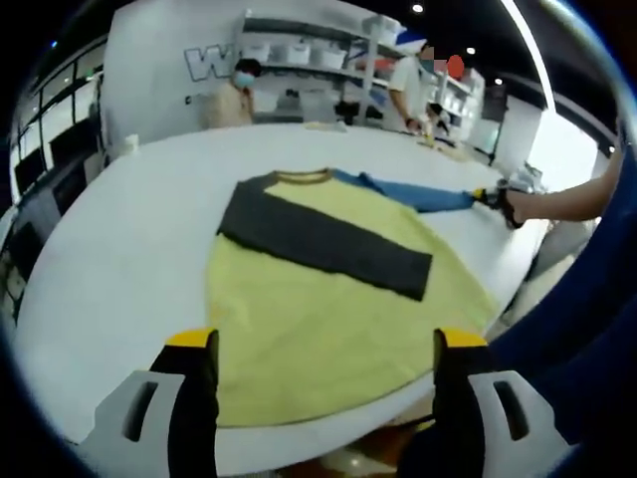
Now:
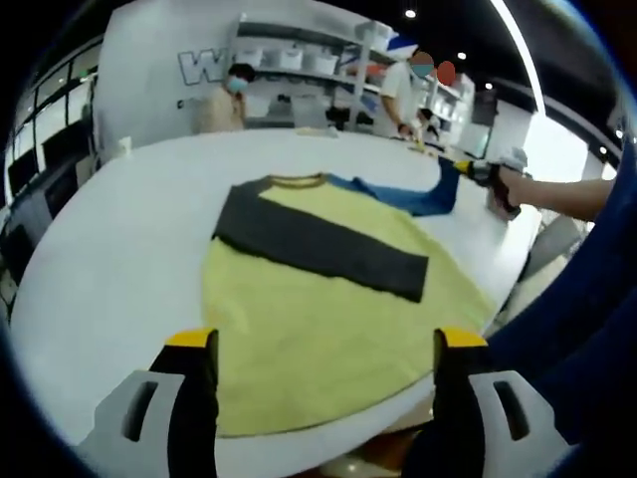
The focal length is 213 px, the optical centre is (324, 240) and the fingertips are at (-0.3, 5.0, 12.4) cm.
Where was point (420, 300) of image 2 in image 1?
[422, 298]
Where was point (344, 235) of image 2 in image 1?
[349, 232]
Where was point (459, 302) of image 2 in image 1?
[462, 301]
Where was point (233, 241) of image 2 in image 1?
[237, 237]
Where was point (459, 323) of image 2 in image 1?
[460, 323]
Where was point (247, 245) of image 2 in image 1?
[252, 241]
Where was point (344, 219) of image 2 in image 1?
[350, 215]
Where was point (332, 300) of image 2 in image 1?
[334, 297]
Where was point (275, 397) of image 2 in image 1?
[273, 393]
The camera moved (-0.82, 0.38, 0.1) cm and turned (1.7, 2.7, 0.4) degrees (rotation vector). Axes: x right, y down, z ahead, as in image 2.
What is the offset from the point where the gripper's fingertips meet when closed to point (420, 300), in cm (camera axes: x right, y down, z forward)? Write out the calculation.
In image 1: (422, 298)
Lens distortion: small
Corrected for the turn = (422, 298) rotated by (-1.7, -2.7, -0.4) degrees = (411, 303)
Parallax in x = 411 - 420 = -9 px, too small to triangulate
Estimated depth ~ 23.7 cm
Right of the camera ~ 11.9 cm
Down from the camera ~ 7.4 cm
Offset = (right, down, depth) - fingertips = (11.9, 7.4, 23.7) - (-0.3, 5.0, 12.4) = (12.2, 2.4, 11.3) cm
Is that point where the fingertips would close? no
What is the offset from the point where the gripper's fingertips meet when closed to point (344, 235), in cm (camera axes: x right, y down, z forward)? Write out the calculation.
In image 1: (349, 232)
Lens distortion: small
Corrected for the turn = (349, 232) rotated by (-1.7, -2.7, -0.4) degrees = (339, 238)
Parallax in x = 339 - 344 = -5 px, too small to triangulate
Estimated depth ~ 31.8 cm
Right of the camera = (x - centre x) * depth / focal length = (344 - 324) * 31.8 / 213 = 3.0 cm
Down from the camera = (y - centre y) * depth / focal length = (235 - 240) * 31.8 / 213 = -0.7 cm
Offset = (right, down, depth) - fingertips = (3.0, -0.7, 31.8) - (-0.3, 5.0, 12.4) = (3.3, -5.7, 19.4) cm
Is that point where the fingertips would close? no
